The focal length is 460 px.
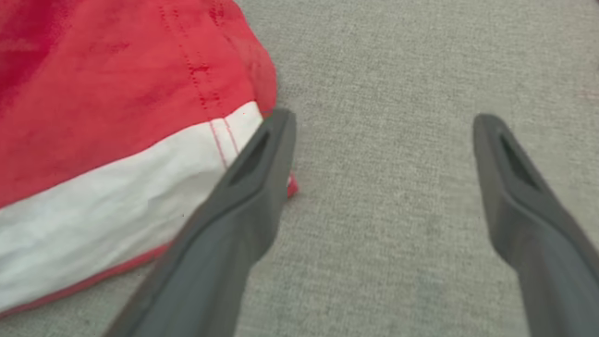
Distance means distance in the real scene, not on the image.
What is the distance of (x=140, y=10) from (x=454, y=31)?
15.6 cm

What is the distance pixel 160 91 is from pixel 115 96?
1.4cm

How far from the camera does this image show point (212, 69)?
17.3 cm

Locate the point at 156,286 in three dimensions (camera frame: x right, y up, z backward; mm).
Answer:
(-20, -16, -72)

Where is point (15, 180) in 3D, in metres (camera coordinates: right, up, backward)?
(-0.086, -0.003, -0.159)

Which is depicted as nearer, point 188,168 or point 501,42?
point 188,168

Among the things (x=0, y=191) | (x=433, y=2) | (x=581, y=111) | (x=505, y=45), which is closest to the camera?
(x=0, y=191)

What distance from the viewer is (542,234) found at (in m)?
0.072

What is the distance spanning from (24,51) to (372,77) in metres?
0.137

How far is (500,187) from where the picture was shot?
0.082 meters

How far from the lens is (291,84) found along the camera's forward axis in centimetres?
22.1

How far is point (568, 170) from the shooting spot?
0.170m

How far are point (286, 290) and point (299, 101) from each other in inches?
3.47

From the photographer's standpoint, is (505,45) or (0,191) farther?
(505,45)

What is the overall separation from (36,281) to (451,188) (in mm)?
141

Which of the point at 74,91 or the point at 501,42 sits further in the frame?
the point at 501,42

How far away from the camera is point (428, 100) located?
204mm

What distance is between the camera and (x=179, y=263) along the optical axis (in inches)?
2.95

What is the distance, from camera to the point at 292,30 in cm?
25.1

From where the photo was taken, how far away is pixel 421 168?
0.593 feet

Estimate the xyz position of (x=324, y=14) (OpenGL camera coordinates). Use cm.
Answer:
(1.4, 9.0, -25.9)

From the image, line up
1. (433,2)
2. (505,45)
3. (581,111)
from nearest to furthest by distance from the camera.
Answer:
1. (581,111)
2. (505,45)
3. (433,2)

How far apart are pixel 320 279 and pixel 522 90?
0.129 m
